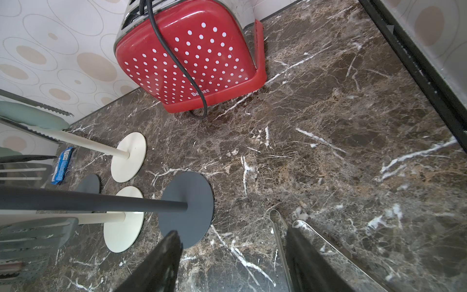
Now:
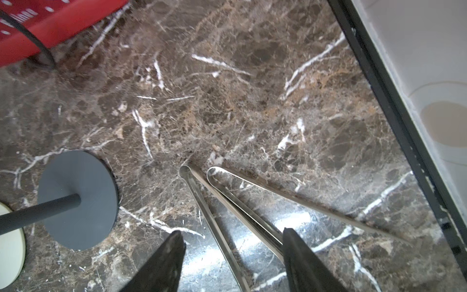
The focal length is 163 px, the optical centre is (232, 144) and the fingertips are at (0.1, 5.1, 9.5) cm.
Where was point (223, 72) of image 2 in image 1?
[320, 145]
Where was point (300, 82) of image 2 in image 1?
[399, 170]
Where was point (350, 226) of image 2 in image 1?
out of view
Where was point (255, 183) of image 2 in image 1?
[340, 253]
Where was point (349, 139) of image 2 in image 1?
[465, 246]
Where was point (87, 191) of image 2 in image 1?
[192, 203]
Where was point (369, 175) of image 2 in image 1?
out of view
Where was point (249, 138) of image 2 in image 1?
[337, 206]
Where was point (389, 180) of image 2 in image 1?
out of view
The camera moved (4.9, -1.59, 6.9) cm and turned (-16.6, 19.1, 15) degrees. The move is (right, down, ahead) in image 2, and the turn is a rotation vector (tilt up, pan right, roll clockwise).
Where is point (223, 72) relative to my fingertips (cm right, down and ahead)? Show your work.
Match in image 1: (320, 145)
Lens distortion: small
With the camera's turn undone = (320, 145) rotated by (16.6, -19.1, -15) degrees = (253, 84)
Shift in x = 253 − 223 = 30 px
Pixels from centre = 253 − 232 = 21 px
Depth = (focal length × move right − pixels from centre × move ahead) ÷ shift = (163 × 4.9 − 21 × 6.9) ÷ 30 = (798.7 − 144.9) ÷ 30 = 653.8 ÷ 30 = 21.8 cm
Right of the camera ≈ -1.2 cm
Down from the camera ≈ -9.0 cm
Offset = (right, down, depth) − fingertips = (-1.2, -9.0, 21.8) − (0.1, 5.1, 9.5) = (-1.3, -14.1, 12.3) cm
Between the fingers? no
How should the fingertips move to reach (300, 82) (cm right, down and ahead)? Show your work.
Match in image 1: (399, 170)
Lens distortion: small
With the camera's turn undone = (399, 170) rotated by (16.6, -19.1, -15) degrees = (312, 93)
Shift in x = 312 − 300 = 12 px
Pixels from centre = 312 − 232 = 80 px
Depth = (focal length × move right − pixels from centre × move ahead) ÷ shift = (163 × 4.9 − 80 × 6.9) ÷ 12 = (798.7 − 552) ÷ 12 = 246.7 ÷ 12 = 20.6 cm
Right of the camera ≈ 8.5 cm
Down from the camera ≈ -7.3 cm
Offset = (right, down, depth) − fingertips = (8.5, -7.3, 20.6) − (0.1, 5.1, 9.5) = (8.4, -12.4, 11.1) cm
Between the fingers? no
